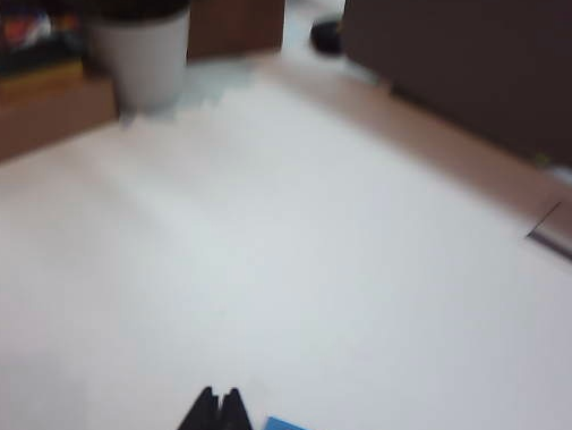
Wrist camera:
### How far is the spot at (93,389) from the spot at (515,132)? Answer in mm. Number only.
587

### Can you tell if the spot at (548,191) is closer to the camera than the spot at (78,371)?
No.

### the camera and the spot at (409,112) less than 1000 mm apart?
Yes.

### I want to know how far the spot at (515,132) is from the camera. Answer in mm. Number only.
687

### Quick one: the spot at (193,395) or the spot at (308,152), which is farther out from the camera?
spot at (308,152)

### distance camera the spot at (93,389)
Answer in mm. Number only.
430

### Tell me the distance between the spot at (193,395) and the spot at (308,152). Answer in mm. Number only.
371

